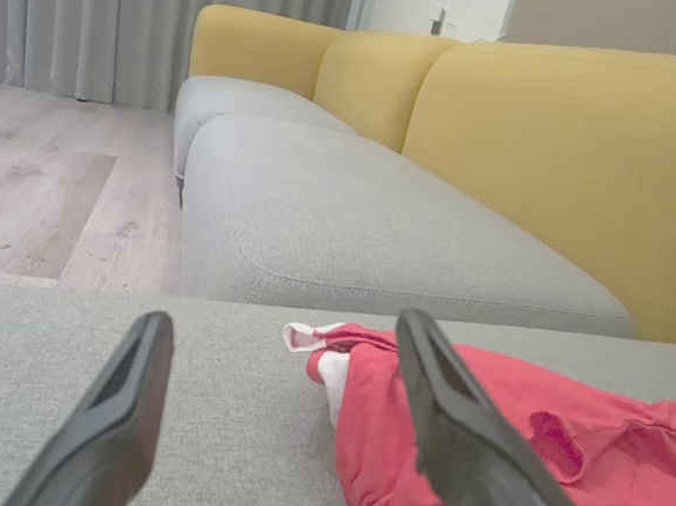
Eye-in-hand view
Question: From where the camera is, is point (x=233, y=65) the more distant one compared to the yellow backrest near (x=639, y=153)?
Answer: yep

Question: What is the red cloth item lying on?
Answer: The red cloth item is lying on a grey fabric surface.

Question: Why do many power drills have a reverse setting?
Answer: It lets the drill turn the other way, so it can take screws out or back a stuck bit out of a hole.

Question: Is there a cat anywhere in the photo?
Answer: No

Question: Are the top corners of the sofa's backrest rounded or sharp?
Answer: Rounded

